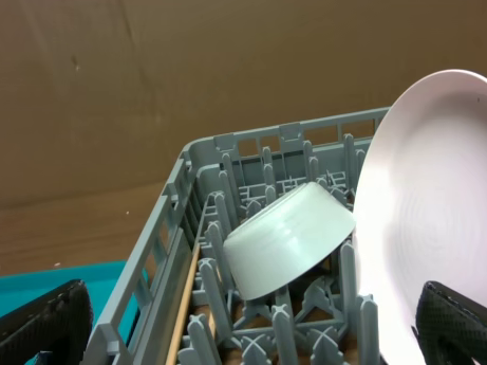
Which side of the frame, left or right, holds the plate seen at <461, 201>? Right.
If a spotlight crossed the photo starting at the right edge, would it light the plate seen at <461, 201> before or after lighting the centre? Before.
